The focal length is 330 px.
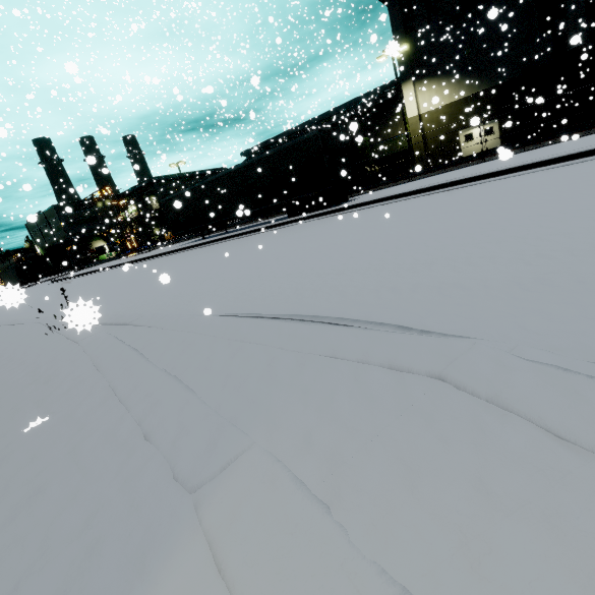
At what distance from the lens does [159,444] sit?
5.32 ft

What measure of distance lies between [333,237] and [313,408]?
7.29m

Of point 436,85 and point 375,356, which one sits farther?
point 436,85

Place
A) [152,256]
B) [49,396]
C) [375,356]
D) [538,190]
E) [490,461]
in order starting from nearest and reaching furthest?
1. [490,461]
2. [375,356]
3. [49,396]
4. [538,190]
5. [152,256]

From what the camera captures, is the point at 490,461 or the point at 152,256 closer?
the point at 490,461

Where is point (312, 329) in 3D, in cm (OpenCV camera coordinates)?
(11, 22, 235)

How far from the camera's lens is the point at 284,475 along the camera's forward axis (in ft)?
3.92

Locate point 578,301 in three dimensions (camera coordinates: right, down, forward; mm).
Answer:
(1935, 26, 2237)

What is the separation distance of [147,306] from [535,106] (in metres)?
32.5

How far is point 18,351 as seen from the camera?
4.87 metres

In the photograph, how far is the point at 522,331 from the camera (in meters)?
2.12

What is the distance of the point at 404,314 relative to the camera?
9.29 ft

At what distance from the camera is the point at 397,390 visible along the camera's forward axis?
1506mm

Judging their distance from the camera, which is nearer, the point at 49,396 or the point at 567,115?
the point at 49,396

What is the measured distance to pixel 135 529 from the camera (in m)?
1.19

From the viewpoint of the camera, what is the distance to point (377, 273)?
4241mm

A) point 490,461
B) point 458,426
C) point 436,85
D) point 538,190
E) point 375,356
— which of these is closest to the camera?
point 490,461

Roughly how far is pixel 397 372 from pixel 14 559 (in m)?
1.68

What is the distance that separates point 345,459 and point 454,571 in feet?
1.51

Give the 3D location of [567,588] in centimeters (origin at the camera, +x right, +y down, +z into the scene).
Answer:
(58, 63, 72)

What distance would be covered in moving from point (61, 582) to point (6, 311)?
2057 centimetres

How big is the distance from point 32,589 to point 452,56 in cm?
3619

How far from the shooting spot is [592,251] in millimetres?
2945
